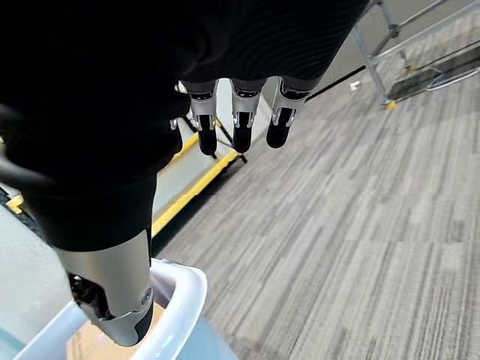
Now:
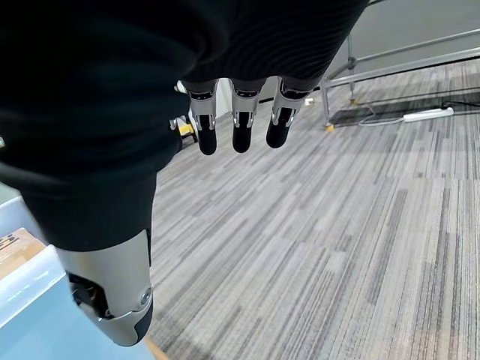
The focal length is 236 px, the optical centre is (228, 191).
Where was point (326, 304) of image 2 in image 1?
[456, 312]
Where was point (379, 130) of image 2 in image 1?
[455, 88]
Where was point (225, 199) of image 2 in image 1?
[292, 210]
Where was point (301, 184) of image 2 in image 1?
[376, 175]
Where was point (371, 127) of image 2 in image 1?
[444, 89]
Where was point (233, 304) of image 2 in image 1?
[336, 327]
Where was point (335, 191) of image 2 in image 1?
[423, 173]
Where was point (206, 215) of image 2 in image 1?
[276, 232]
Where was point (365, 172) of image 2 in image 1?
[455, 141]
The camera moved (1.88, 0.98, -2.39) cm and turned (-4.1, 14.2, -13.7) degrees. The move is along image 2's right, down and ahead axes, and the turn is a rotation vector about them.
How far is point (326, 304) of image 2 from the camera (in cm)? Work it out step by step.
Same point in image 1: (456, 312)
Lens distortion: small
With the camera's turn undone = (456, 312) rotated by (4.1, -14.2, 13.7) degrees = (334, 309)
Parallax in x = 334 - 326 = 8 px, too small to triangulate
Depth by eye ≈ 70.7 cm
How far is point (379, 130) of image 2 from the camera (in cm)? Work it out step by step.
Same point in image 1: (455, 88)
Lens distortion: small
With the camera's turn undone = (455, 88) rotated by (4.1, -14.2, 13.7) degrees = (382, 130)
Parallax in x = 382 - 379 = 3 px, too small to triangulate
Depth by eye ≈ 155.8 cm
